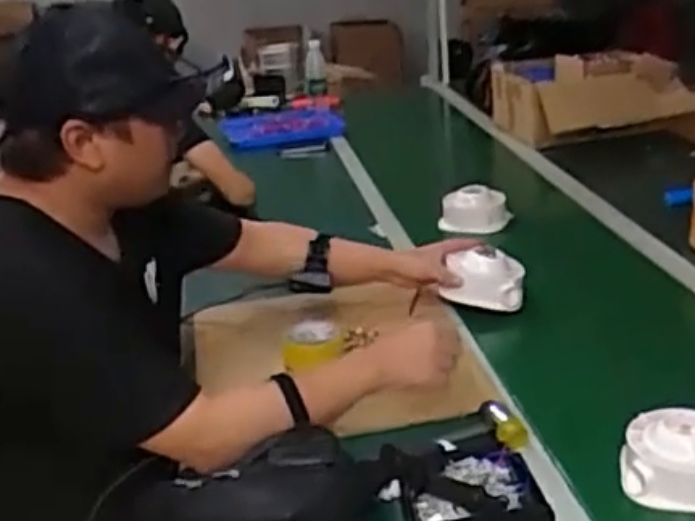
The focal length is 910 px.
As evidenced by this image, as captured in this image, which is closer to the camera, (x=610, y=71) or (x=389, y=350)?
(x=389, y=350)

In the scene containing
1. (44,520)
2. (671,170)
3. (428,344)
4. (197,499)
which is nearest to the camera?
(197,499)

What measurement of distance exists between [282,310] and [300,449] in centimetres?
48.4

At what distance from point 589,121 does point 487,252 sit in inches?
30.59

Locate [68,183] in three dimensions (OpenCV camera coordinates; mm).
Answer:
(-313, -88, 1053)

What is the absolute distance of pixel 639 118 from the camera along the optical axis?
6.464ft

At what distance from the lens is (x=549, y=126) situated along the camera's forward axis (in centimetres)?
200.5

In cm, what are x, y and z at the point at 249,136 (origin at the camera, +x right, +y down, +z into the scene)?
(-24.5, -31.4, 232.1)

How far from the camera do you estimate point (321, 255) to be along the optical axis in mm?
1355

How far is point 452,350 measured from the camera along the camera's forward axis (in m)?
1.127

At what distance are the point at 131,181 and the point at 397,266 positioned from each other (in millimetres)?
447

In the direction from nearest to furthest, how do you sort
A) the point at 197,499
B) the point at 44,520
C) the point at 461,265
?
the point at 197,499 → the point at 461,265 → the point at 44,520

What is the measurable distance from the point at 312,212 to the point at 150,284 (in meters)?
0.627

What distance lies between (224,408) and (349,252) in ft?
1.285

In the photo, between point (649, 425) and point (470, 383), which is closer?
point (649, 425)

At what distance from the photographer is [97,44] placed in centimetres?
98.0

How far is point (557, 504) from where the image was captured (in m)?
0.956

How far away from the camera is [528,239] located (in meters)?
1.614

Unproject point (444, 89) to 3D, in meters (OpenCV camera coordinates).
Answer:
(0.279, -0.489, 2.580)

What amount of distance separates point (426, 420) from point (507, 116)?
117.9cm

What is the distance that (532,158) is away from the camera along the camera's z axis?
1.995 meters

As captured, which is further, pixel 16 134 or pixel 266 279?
pixel 266 279

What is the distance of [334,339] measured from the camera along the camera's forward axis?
126.9cm
